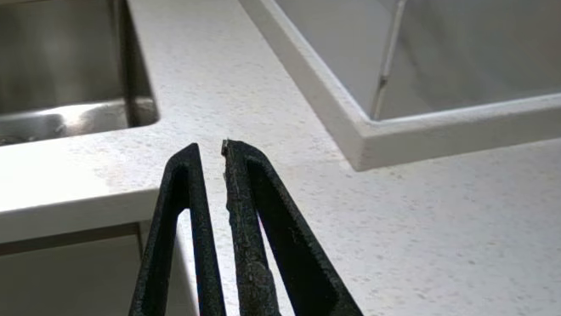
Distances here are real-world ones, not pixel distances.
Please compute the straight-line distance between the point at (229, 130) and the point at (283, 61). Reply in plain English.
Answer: A string stretched from the point at (229, 130) to the point at (283, 61) would measure 14.1 centimeters.
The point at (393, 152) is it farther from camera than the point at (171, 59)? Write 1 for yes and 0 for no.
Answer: 0
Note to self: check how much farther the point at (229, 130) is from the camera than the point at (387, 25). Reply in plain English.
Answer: Relative to the point at (387, 25), the point at (229, 130) is further back by 9.2 centimeters.
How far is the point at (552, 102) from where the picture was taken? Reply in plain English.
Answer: Relative to the camera, the point at (552, 102) sits at a depth of 55.6 centimeters.
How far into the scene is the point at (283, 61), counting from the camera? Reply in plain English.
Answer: In camera coordinates, the point at (283, 61) has a depth of 65.3 centimeters.
